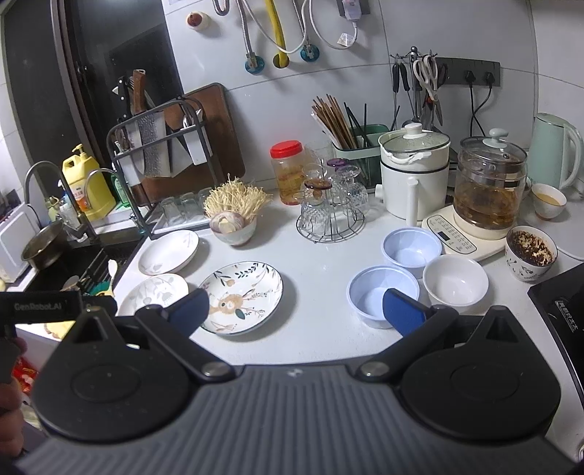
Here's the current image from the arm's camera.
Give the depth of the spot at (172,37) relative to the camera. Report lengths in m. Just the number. 0.596
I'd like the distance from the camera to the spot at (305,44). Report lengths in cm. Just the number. 60.3
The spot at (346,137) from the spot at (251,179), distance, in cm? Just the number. 33.0
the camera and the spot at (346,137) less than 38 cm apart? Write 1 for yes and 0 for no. 0
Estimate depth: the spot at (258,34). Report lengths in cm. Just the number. 60.8
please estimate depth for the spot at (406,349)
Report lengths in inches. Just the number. 2.4
